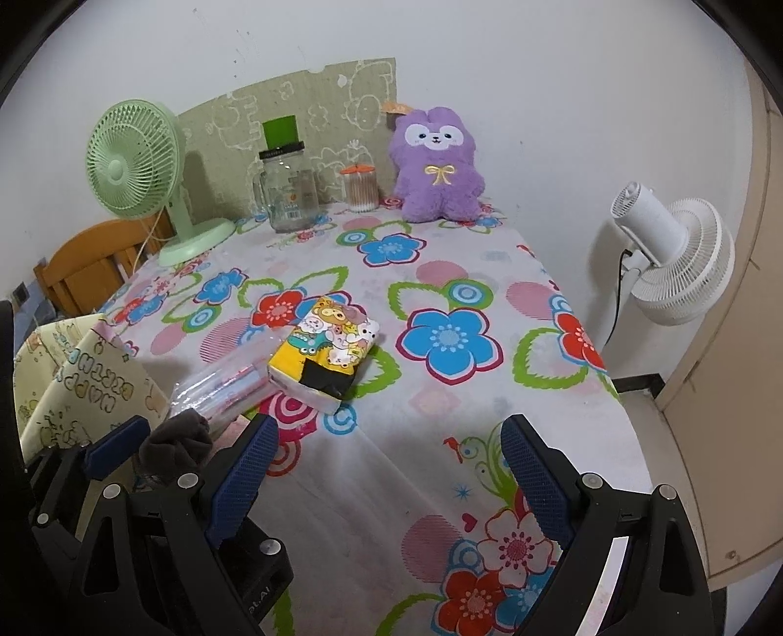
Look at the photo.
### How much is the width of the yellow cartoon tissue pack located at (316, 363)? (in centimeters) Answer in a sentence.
The breadth of the yellow cartoon tissue pack located at (316, 363) is about 4.9 cm.

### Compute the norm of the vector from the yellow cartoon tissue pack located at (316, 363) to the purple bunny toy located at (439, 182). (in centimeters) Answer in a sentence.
Taking depth into account, the yellow cartoon tissue pack located at (316, 363) and the purple bunny toy located at (439, 182) are 33.1 cm apart.

